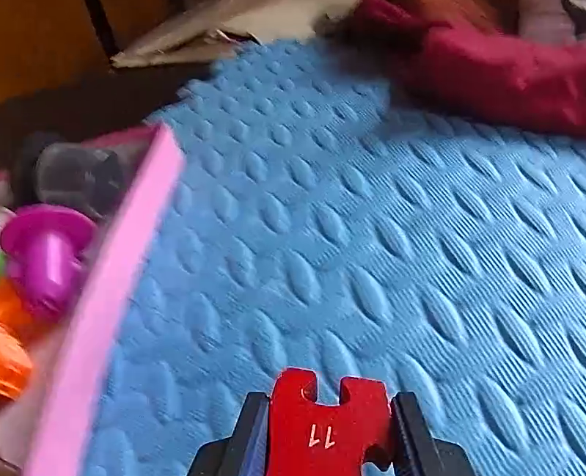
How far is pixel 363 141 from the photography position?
0.871 feet

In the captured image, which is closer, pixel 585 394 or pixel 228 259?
pixel 585 394

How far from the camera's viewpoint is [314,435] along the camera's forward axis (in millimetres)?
106

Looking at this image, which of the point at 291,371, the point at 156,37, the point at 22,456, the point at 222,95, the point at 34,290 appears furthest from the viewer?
the point at 156,37

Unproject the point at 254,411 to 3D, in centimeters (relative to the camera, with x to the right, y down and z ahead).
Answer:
(-1.0, 4.1, 10.2)

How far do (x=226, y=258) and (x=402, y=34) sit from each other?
0.767 ft

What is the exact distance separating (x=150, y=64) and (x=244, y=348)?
0.537m

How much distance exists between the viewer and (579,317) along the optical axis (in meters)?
0.154

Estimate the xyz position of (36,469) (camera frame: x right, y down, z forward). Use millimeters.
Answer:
(-88, 73, 118)

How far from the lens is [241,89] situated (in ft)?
1.171

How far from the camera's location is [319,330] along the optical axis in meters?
0.175

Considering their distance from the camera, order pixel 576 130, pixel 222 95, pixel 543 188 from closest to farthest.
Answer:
pixel 543 188 < pixel 576 130 < pixel 222 95

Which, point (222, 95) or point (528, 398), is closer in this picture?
point (528, 398)

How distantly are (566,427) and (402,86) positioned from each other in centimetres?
25.7

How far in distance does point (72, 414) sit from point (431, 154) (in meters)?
0.221

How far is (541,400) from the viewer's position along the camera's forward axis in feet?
0.440

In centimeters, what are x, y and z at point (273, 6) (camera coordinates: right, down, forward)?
(-3.2, -33.0, 58.3)

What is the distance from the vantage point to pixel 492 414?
0.443 ft

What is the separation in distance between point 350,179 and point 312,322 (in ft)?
0.305

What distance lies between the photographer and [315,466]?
101 mm

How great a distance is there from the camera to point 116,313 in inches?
7.53

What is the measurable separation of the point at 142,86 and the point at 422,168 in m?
0.350

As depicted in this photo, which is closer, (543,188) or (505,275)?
(505,275)
